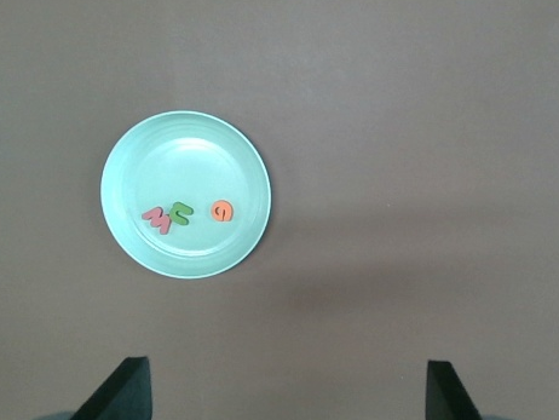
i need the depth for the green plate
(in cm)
57.3 cm
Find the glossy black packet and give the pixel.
no glossy black packet in this image
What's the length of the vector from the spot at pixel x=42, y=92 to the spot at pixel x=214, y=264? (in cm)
29.0 cm
